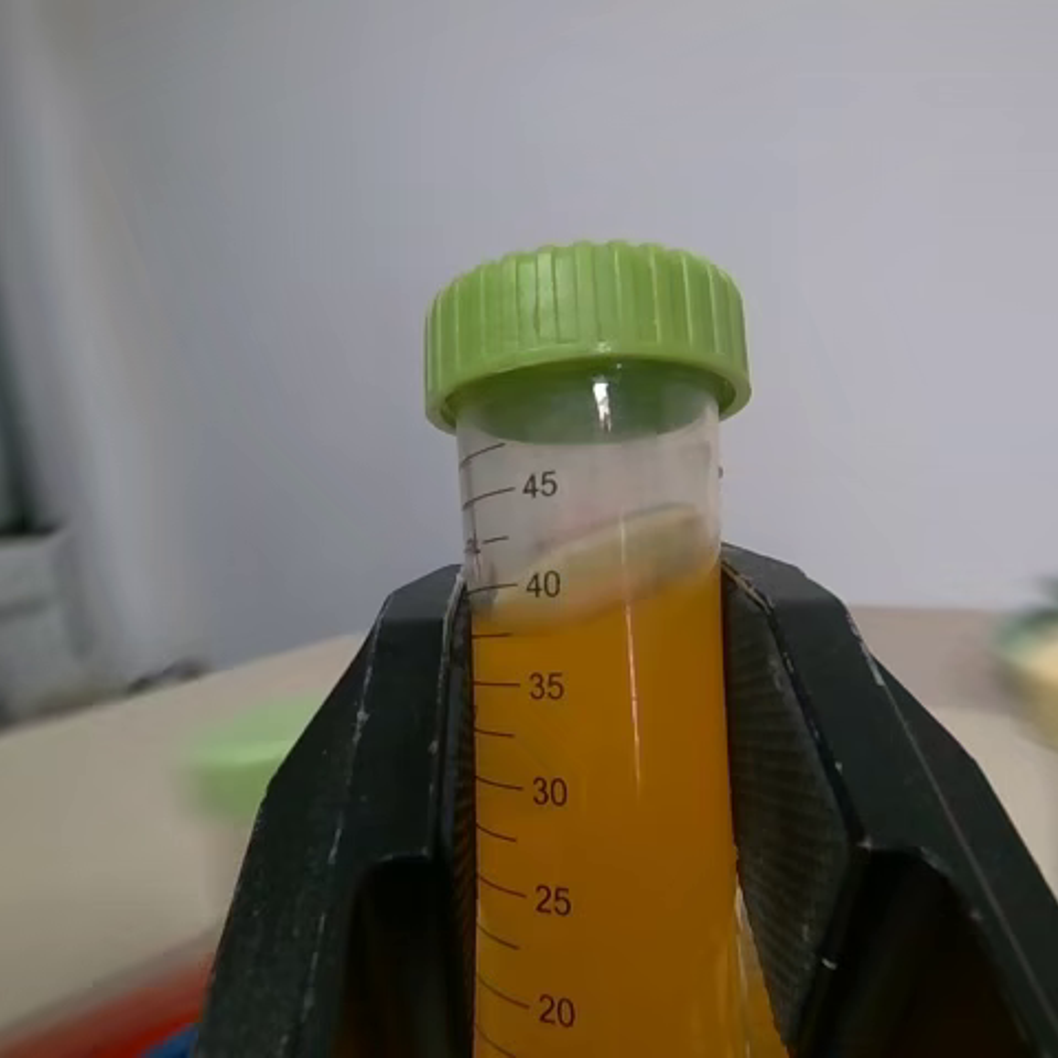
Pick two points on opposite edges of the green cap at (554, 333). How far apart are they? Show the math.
Actual span ~ 3.1 cm
Edges: (425, 340), (744, 325)
Apparent span = sqrt((744 - 425)**2 + (340 - 325)**2) = 319 px
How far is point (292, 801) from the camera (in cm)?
6.3
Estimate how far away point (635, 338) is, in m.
0.074
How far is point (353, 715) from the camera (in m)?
0.068
